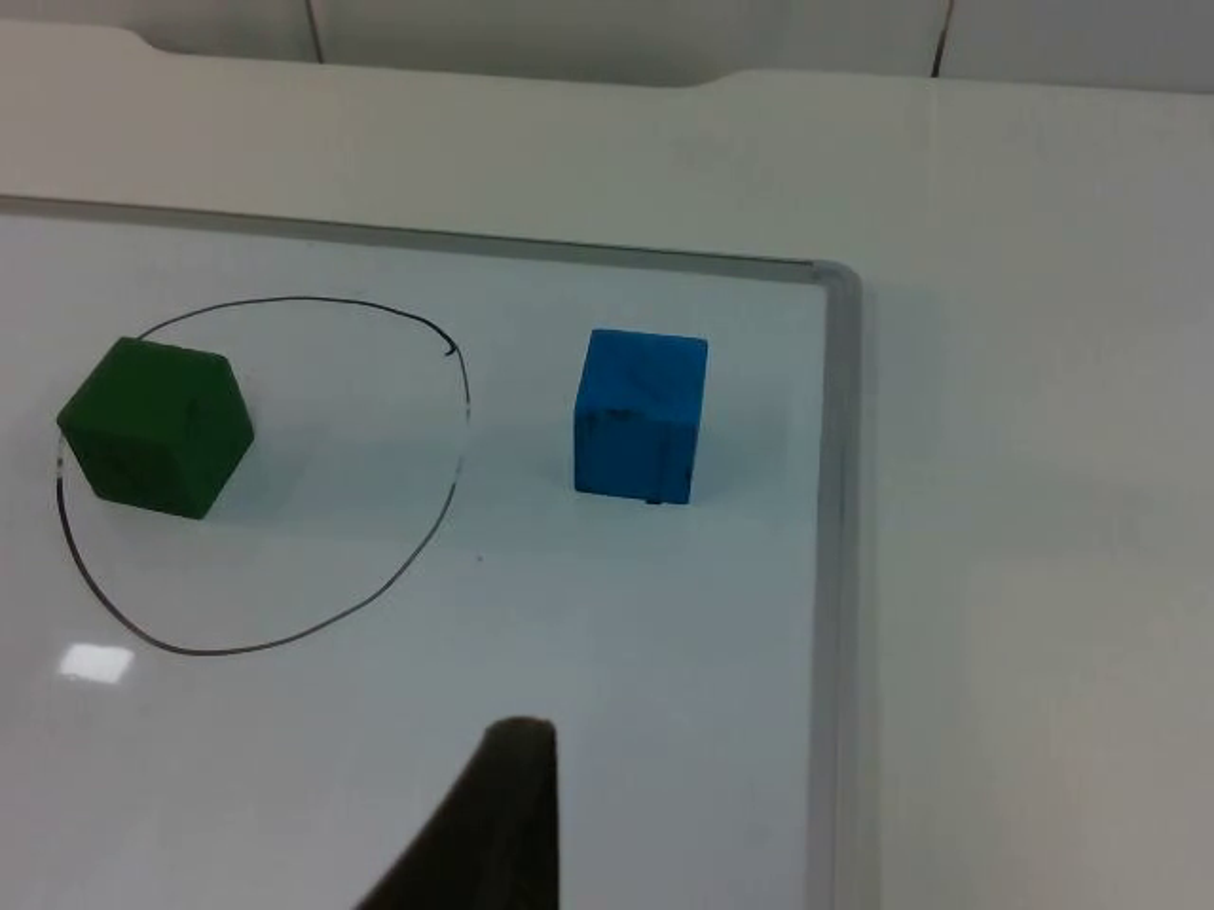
Operator: After turning this image 90 degrees to the right, is the whiteboard at [268, 778] in the top or bottom half?
Robot: top
Operator: A tight bounding box around the green cube at [158, 427] must grow to also include the solid bright blue cube at [638, 406]. Which side edge has to be pushed outward, the right or left one?
Robot: right
Operator: If the solid bright blue cube at [638, 406] started tipping sideways toward the green cube at [158, 427], which side of the solid bright blue cube at [638, 406], right or left as the camera sees it, would need a brace?
Robot: left
